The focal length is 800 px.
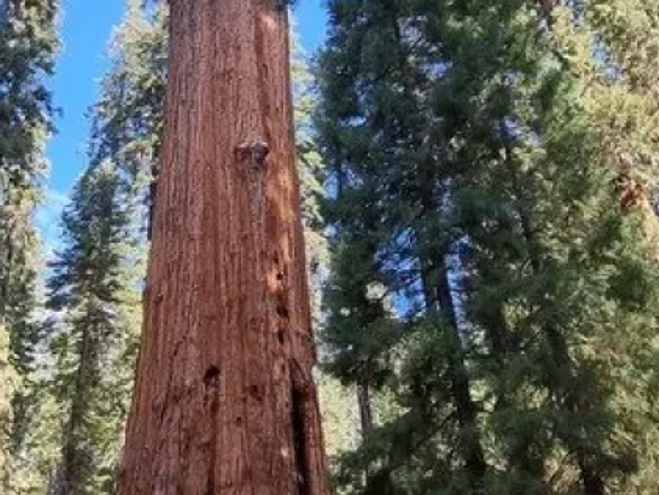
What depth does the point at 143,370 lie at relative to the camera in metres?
4.25

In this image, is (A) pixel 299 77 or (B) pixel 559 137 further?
(A) pixel 299 77

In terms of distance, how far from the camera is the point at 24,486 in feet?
69.4

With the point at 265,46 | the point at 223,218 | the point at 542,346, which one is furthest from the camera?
the point at 542,346

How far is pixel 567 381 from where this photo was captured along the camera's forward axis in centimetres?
1035

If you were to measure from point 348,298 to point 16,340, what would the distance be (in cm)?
1404

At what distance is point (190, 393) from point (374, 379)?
28.1 feet

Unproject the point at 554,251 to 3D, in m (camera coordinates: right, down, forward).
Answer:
(3.06, 0.07, 11.66)

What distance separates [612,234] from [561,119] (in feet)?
6.19

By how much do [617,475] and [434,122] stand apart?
5.69m

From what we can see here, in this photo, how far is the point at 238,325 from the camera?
4178 mm

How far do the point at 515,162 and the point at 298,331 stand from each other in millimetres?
8760

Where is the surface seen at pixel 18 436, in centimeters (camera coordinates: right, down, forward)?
(-869, 527, 2124)

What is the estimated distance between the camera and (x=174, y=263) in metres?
4.48

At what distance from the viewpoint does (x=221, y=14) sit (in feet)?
18.1

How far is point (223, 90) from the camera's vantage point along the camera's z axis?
513 centimetres

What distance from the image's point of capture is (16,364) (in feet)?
73.5

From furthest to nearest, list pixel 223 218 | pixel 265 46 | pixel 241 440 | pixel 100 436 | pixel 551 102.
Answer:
pixel 100 436
pixel 551 102
pixel 265 46
pixel 223 218
pixel 241 440

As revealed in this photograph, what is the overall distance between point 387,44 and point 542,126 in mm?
2986

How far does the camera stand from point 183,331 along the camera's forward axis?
4.18 meters

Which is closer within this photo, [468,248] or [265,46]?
[265,46]

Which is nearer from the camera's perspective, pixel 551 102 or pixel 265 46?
pixel 265 46

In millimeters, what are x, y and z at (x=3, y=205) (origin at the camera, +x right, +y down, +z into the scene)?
(-7784, -999, 18289)
